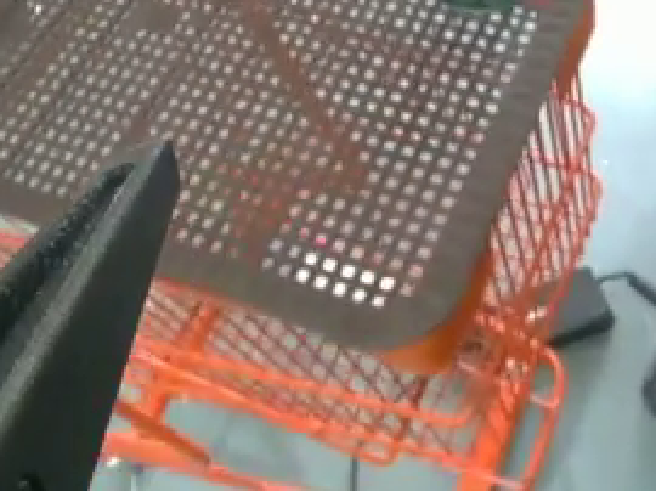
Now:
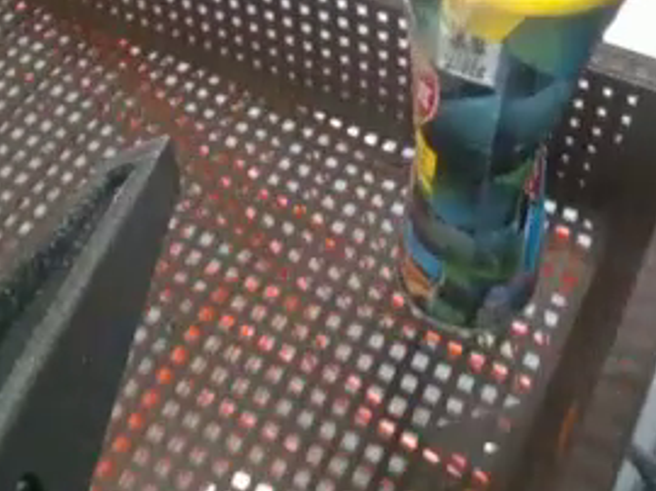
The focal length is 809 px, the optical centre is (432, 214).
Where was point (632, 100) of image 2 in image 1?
out of view
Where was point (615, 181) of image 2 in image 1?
out of view
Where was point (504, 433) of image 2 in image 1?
[513, 78]
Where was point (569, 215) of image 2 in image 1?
out of view
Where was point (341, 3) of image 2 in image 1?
out of view
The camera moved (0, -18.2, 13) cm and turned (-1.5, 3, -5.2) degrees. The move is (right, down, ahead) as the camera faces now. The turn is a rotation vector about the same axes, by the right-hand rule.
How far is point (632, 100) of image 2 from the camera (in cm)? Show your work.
Same point in image 1: out of view, so can't triangulate
Depth: about 34.4 cm
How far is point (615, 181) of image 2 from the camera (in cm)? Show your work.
Same point in image 1: out of view, so can't triangulate
Depth: about 36.8 cm
